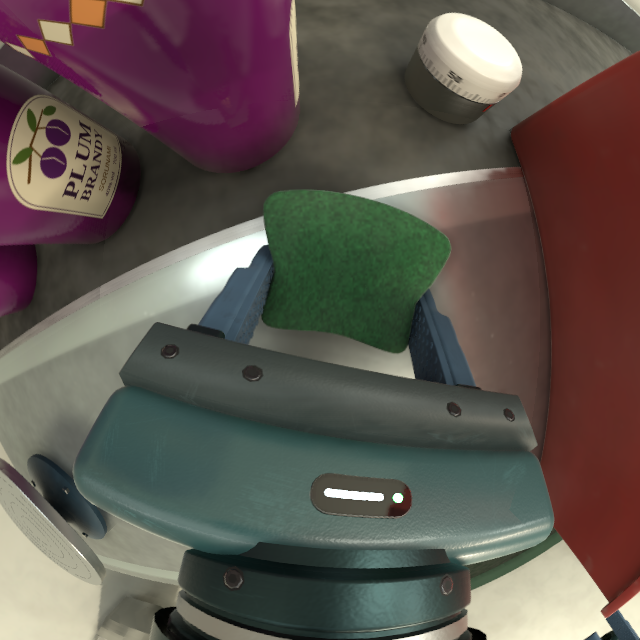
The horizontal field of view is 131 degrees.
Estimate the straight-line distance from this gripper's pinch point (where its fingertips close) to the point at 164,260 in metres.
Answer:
0.113

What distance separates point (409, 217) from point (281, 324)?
78 mm

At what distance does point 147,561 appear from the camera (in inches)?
8.84

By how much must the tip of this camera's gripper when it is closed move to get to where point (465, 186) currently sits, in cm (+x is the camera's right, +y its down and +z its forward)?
(8.2, -6.4, 0.1)

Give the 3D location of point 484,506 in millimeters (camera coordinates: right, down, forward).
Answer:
(34, 39, 42)

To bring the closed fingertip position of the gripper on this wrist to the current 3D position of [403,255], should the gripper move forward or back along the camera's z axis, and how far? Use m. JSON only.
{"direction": "back", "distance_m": 0.027}

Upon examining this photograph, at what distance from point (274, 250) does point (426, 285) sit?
7.3cm

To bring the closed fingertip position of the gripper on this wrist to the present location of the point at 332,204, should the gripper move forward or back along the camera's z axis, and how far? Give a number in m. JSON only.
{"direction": "back", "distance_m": 0.031}

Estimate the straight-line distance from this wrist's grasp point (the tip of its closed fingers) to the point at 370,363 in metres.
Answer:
0.058

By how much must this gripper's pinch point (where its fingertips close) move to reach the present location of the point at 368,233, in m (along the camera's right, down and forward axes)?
(0.009, -0.016, -0.028)

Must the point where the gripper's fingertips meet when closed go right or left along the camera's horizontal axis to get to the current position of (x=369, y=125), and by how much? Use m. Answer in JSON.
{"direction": "right", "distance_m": 0.018}

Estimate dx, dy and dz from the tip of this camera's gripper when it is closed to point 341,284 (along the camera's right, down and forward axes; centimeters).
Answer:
(-0.3, 0.7, -2.4)

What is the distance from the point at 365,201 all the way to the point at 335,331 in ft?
0.204

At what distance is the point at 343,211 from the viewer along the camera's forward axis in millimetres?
120

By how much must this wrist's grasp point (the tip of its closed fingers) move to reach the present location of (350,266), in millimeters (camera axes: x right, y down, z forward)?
(1, -1, -25)

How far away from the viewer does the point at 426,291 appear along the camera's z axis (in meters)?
0.137

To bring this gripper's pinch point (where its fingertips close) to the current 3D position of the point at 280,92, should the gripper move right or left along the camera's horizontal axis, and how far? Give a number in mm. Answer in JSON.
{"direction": "left", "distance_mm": 30}

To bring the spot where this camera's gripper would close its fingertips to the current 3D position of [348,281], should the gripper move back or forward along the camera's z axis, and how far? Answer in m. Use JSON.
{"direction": "back", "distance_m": 0.024}

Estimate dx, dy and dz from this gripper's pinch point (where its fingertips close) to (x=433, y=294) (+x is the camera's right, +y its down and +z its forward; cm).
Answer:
(5.8, 0.7, 1.5)

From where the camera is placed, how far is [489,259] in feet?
0.529
